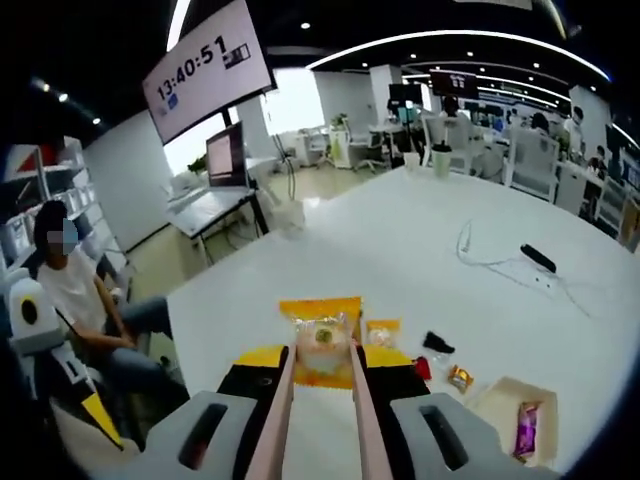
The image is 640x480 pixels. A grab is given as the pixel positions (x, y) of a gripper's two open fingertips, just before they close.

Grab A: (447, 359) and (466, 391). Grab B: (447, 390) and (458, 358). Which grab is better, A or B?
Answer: B

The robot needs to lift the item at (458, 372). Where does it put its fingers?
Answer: [[455, 394], [457, 356]]

